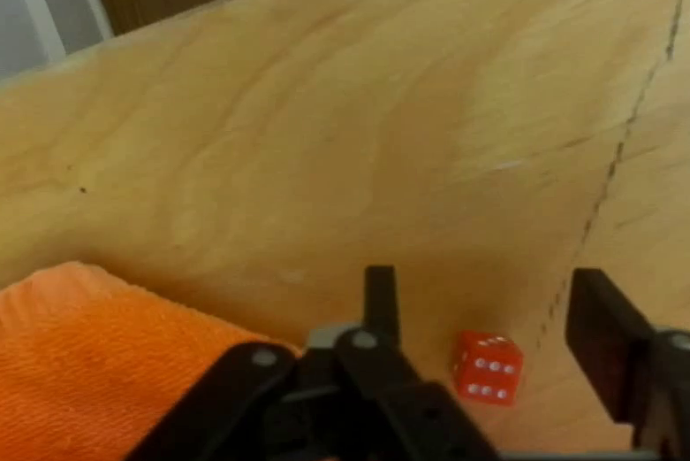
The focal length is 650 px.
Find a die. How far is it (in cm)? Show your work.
Location: (490, 369)
Endpoints: (453, 362), (521, 374)
Size in the image = √((521 − 453)² + (374 − 362)²) = 69 px
Physical size ≈ 1.8 cm
Distance = focal length × physical size / size in the image = 650 × 1.8 / 69 = 17.0 cm
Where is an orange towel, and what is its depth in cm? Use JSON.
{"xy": [59, 380], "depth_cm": 17.1}
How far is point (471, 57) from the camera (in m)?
0.171
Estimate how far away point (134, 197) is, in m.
0.175
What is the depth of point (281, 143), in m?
0.174
